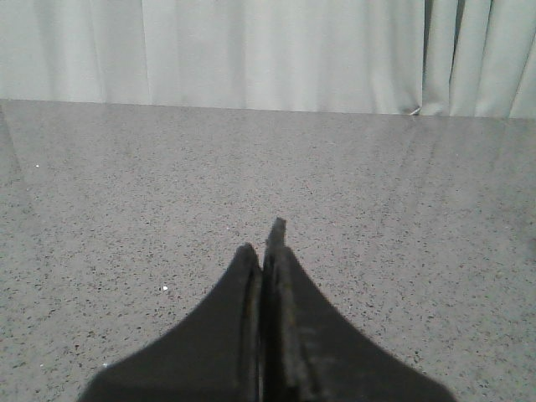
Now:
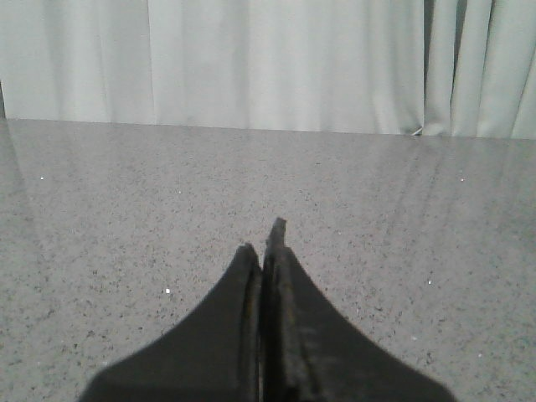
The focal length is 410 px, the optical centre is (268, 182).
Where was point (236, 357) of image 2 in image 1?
on the gripper
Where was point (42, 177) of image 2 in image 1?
[37, 165]
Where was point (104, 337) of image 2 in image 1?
[104, 337]
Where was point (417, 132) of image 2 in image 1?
[415, 112]
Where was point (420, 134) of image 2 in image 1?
[417, 114]
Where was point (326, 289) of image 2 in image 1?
[319, 285]
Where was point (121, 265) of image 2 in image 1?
[118, 261]
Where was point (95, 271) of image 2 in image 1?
[93, 268]
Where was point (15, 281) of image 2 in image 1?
[15, 279]
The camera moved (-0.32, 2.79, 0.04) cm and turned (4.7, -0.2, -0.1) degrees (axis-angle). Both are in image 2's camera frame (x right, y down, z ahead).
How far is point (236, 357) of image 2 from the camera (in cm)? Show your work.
Match in image 1: it moves with the camera, so can't triangulate
Depth by eye: about 6.4 cm
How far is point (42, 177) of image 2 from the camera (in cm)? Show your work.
Match in image 1: (37, 165)
Lens distortion: small
With the camera's turn undone = (37, 165) rotated by (-4.7, 0.2, 0.1) degrees = (39, 198)
Disparity in y = 198 - 177 = 21 px
Pixels from centre = 198 - 182 = 16 px
Depth = (focal length * move down - pixels from centre * move ahead) / disparity = (410 * 2.79 - 16 * 0.04) / 21 = (1143.9 - 0.64) / 21 = 1143.26 / 21 = 54.4 cm
